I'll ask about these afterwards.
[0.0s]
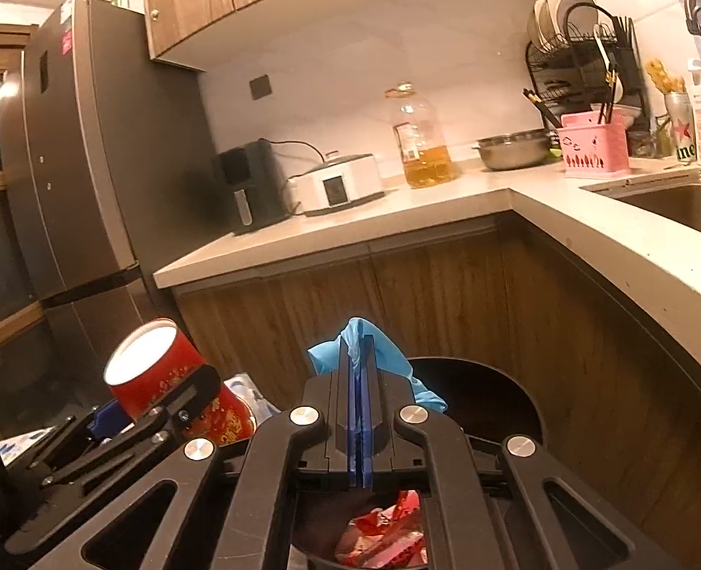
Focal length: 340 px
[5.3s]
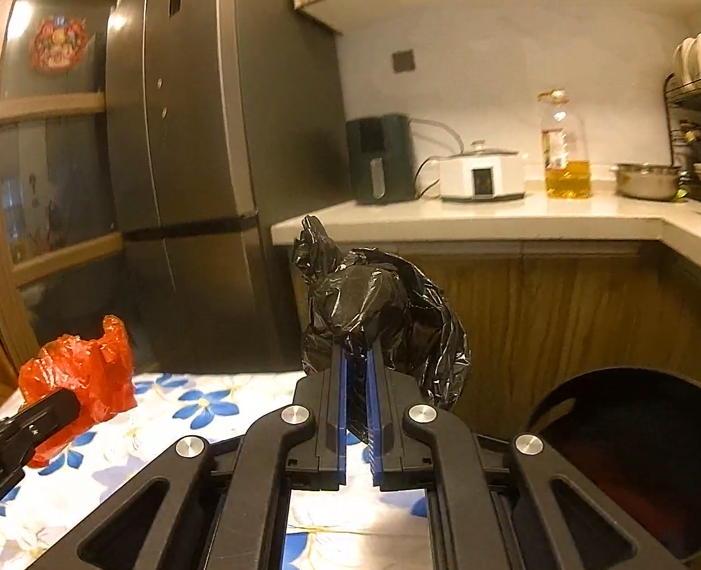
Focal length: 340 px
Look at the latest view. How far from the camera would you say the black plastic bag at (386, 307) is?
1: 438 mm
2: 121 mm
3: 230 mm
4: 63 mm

2

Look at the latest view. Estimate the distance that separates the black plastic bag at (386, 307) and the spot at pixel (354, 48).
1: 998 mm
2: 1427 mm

2

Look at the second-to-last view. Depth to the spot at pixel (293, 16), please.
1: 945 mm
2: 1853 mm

1

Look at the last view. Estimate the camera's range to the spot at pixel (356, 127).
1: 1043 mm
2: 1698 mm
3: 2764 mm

1

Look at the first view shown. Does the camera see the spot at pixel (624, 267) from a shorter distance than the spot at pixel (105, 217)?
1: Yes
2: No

1

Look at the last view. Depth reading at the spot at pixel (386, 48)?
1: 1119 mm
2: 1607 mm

1

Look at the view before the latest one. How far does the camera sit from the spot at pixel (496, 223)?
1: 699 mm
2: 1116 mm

1

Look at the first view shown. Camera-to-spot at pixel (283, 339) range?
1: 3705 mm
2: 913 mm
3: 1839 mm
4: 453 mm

2

